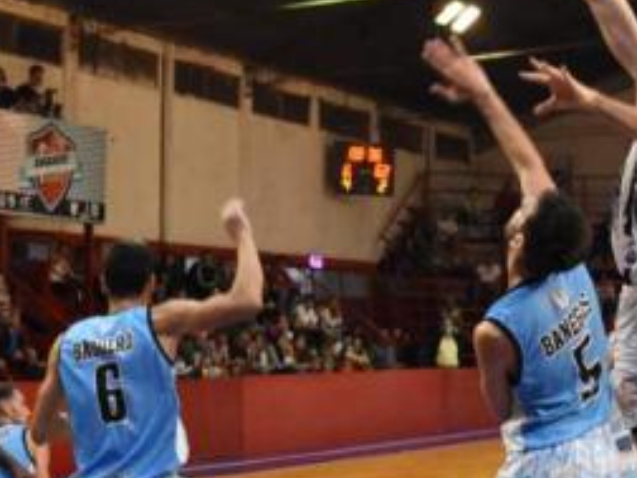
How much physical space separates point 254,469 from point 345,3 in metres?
10.4

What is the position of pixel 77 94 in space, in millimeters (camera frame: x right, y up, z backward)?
(-3564, 2133, -25271)

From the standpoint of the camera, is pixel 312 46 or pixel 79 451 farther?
pixel 312 46

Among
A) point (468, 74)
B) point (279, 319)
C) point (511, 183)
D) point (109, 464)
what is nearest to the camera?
point (468, 74)

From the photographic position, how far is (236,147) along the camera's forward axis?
96.4 ft

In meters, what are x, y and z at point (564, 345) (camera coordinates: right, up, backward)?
(0.75, -0.32, -5.17)

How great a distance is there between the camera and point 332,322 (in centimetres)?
2796

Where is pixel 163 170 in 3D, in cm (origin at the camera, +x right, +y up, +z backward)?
(-248, 110, -2734)

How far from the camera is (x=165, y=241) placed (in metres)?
27.2

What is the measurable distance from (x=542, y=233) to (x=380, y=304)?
1109 inches

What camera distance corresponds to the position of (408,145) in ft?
118

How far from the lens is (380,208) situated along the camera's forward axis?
1356 inches

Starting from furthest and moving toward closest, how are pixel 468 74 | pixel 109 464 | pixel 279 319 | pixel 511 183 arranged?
pixel 511 183, pixel 279 319, pixel 109 464, pixel 468 74

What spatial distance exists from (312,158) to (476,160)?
7.60 m

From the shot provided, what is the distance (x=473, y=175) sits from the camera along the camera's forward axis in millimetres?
37953

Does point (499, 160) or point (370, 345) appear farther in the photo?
point (499, 160)

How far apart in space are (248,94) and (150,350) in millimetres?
24050

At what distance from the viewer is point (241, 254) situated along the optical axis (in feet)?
19.5

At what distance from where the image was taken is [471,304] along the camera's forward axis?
33251mm

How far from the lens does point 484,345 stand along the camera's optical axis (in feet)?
16.7

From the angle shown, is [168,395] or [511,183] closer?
[168,395]

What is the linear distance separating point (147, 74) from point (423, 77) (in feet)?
25.4

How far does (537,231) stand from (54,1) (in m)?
20.3
